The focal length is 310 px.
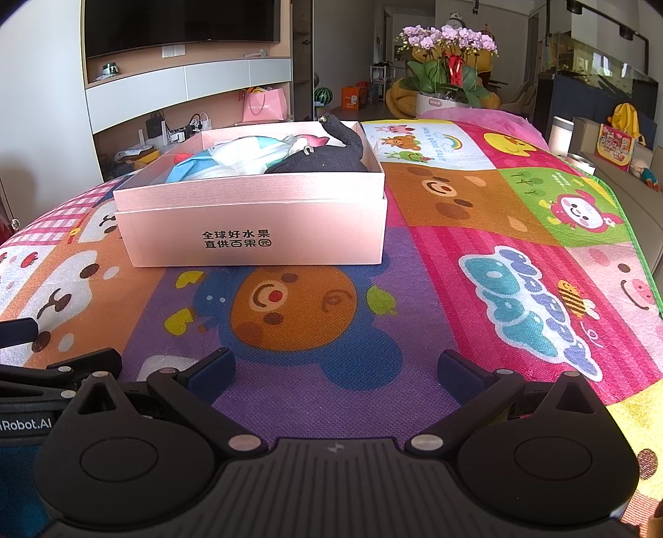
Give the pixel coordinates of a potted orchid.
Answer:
(447,62)

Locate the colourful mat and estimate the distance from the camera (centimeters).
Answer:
[518,269], 22.5 centimeters

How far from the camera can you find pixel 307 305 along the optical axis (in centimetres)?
18.7

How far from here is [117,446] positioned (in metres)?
0.045

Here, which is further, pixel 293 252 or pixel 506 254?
pixel 506 254

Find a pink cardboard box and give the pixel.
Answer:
(253, 223)

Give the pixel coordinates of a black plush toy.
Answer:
(327,159)

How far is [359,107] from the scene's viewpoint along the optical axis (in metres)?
3.684

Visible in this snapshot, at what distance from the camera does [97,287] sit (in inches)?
7.76

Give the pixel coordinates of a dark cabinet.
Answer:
[596,99]

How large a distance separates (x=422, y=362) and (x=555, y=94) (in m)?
2.273

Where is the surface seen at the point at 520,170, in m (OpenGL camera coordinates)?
(0.290, 0.171, -0.402)

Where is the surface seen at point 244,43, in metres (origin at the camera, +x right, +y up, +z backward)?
(-0.610, 1.576, -1.555)

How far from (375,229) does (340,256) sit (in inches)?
1.21

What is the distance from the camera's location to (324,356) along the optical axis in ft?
0.513

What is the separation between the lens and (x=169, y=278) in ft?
0.673

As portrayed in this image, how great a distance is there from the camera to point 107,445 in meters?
0.044

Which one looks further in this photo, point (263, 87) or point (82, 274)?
point (263, 87)

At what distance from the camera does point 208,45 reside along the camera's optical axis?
1316 millimetres

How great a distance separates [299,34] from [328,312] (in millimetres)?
2638

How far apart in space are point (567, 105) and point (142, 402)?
2380 mm
